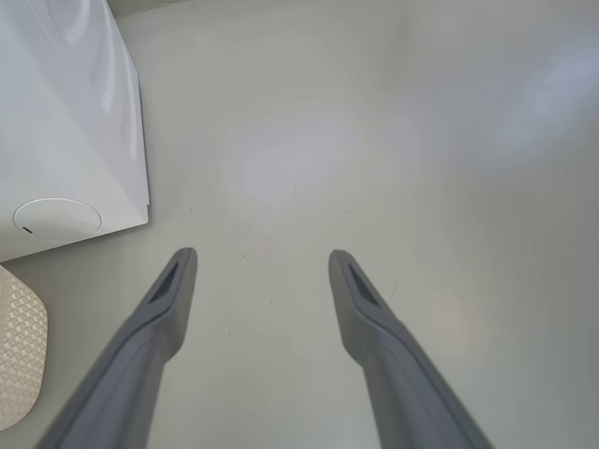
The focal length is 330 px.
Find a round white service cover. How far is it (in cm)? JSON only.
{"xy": [56, 219], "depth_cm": 45.3}
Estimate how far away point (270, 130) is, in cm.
61.2
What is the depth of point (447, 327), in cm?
39.7
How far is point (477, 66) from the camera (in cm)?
64.0
